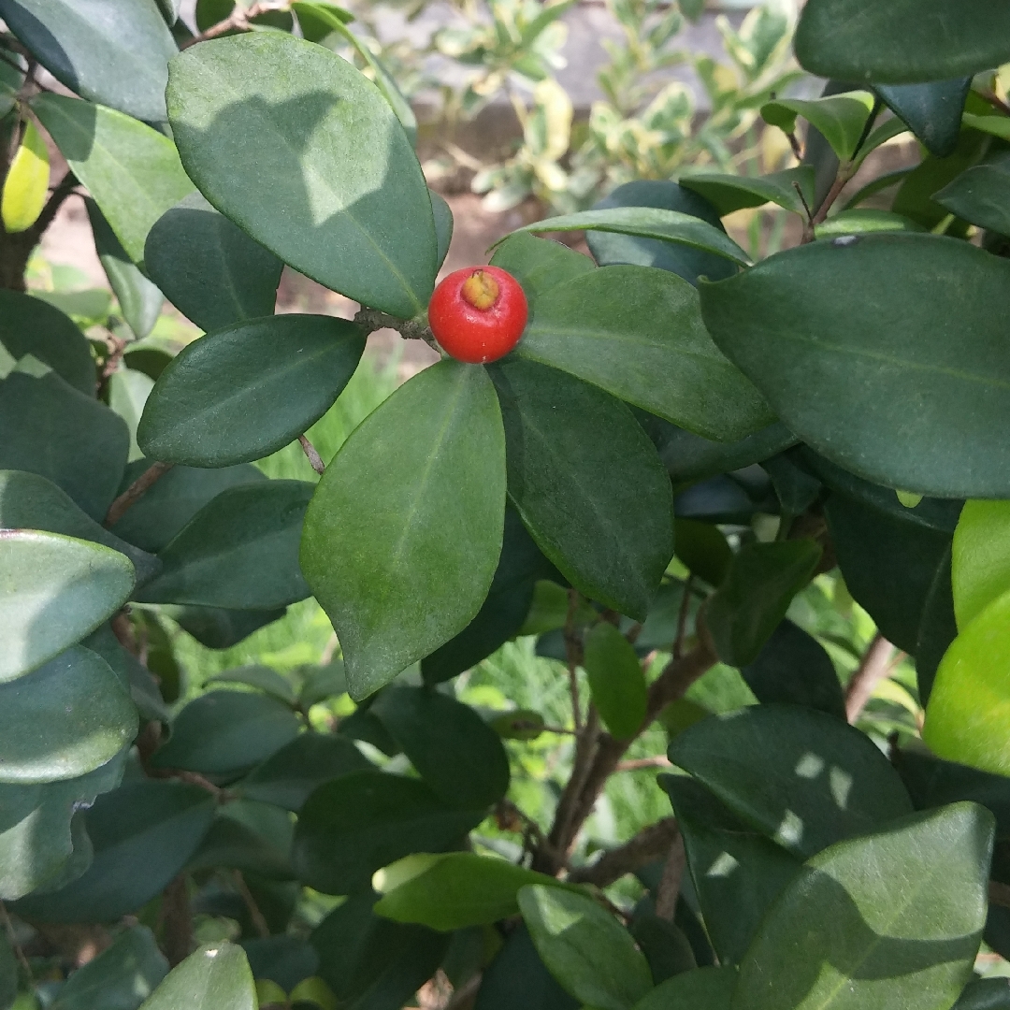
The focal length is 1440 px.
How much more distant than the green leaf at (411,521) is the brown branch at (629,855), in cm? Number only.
9.7
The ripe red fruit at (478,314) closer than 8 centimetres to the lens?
No
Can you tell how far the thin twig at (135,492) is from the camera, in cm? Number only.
17.9
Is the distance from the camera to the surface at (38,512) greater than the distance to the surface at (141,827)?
No
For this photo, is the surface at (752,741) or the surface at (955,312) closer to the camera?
surface at (955,312)
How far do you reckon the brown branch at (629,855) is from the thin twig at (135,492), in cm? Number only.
10.8
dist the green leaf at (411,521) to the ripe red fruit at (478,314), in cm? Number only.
2.2
